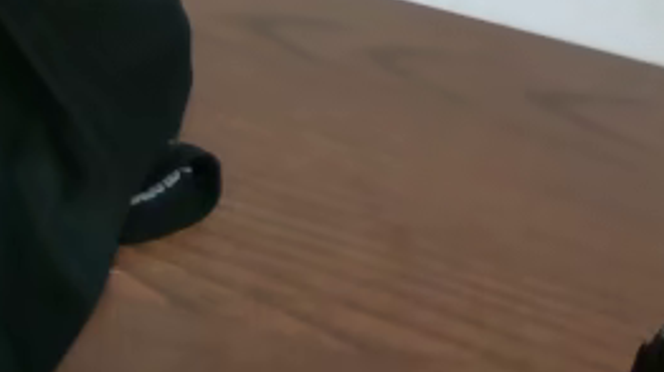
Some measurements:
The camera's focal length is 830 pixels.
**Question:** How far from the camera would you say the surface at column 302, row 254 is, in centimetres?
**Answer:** 36.8 cm

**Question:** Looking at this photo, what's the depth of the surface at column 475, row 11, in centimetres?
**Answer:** 62.2 cm

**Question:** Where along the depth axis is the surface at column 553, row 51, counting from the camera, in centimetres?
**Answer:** 61.1 cm

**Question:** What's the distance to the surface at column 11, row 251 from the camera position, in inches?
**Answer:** 11.7 in

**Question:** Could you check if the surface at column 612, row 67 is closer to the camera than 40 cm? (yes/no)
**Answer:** no

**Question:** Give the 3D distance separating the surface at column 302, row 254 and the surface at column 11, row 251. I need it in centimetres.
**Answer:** 12.6 cm

